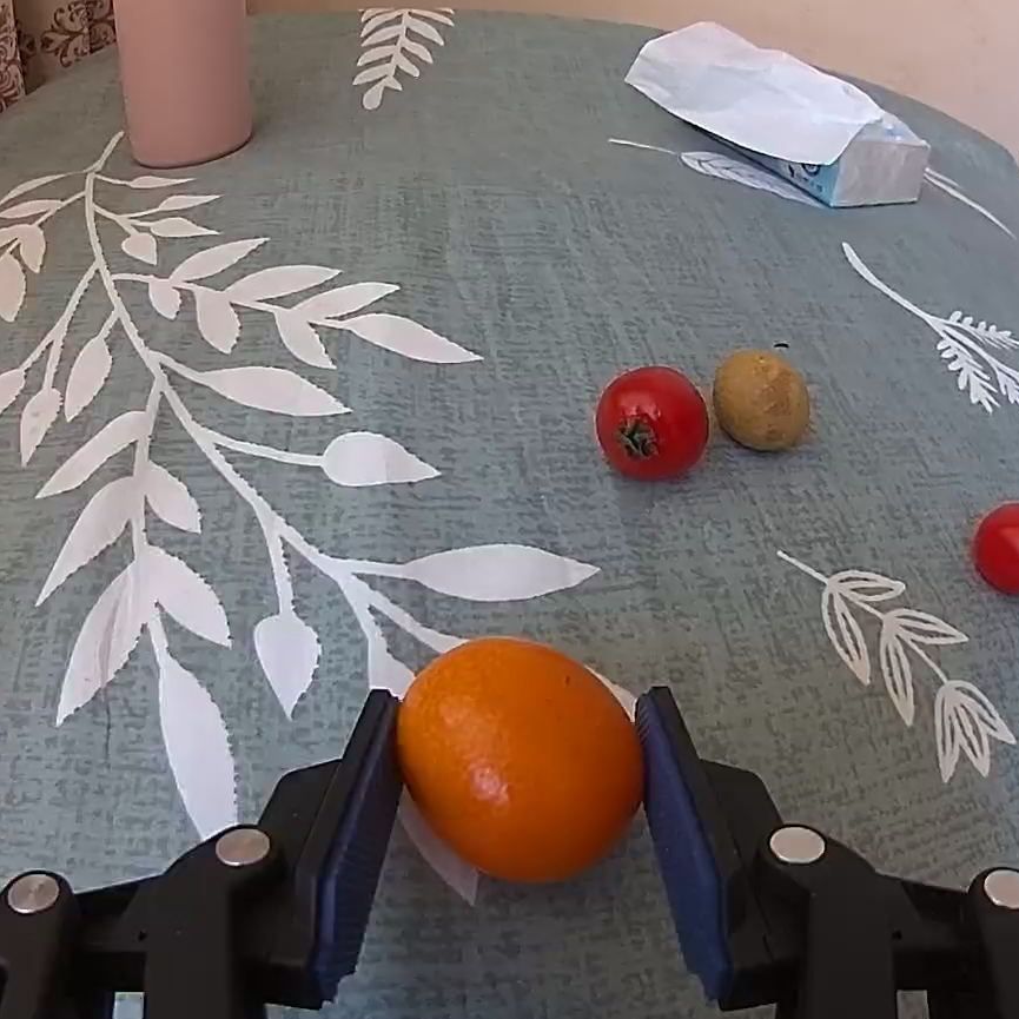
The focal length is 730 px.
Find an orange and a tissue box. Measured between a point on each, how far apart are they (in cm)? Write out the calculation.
Orange: at (522, 760), depth ~ 9.9 cm
Tissue box: at (811, 124), depth ~ 29.2 cm
Difference across the image ~ 26.6 cm
Depth difference = 29.2 - 9.9 = 19.3 cm
Distance = sqrt(difference across the image**2 + depth difference**2) = sqrt(26.6**2 + 19.3**2) = 32.9 cm
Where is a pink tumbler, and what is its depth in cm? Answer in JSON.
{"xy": [180, 6], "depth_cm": 23.6}
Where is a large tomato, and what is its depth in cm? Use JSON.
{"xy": [652, 421], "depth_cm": 17.0}
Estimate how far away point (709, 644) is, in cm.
15.5
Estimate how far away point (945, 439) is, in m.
0.21
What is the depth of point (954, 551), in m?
0.18
